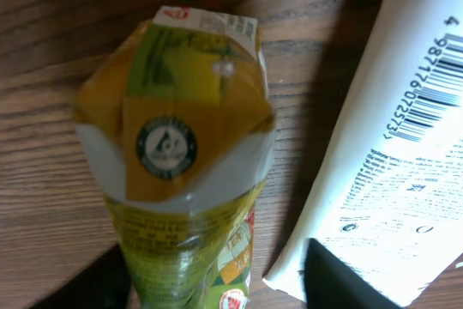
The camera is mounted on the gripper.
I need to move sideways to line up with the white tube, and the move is 6 cm to the right.
